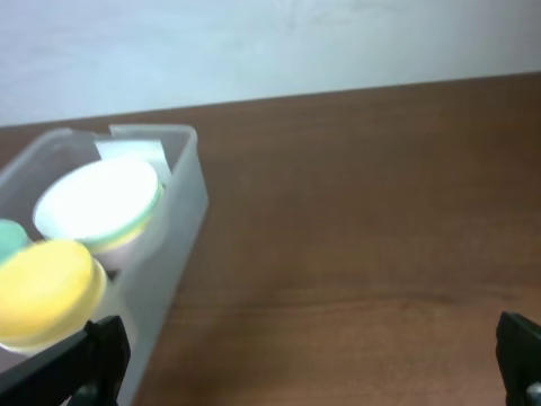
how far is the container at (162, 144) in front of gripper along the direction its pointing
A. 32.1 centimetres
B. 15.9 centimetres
A. 32.1 centimetres
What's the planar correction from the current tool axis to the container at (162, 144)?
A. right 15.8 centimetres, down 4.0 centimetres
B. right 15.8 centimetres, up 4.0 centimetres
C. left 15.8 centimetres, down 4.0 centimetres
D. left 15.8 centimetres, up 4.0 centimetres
C. left 15.8 centimetres, down 4.0 centimetres
